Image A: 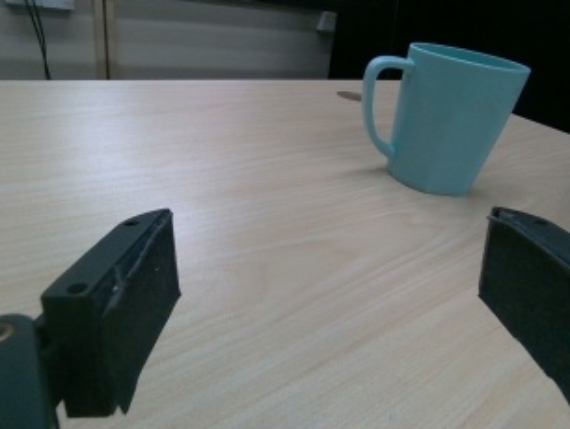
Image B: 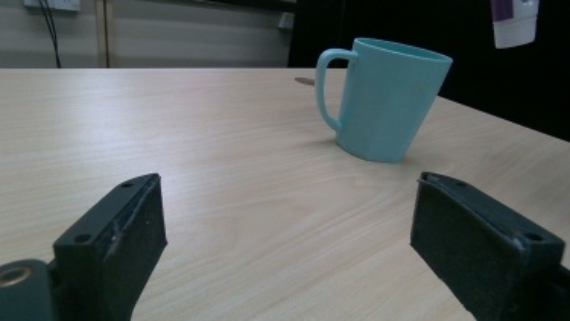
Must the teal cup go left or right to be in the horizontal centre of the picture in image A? left
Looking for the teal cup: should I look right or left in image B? right
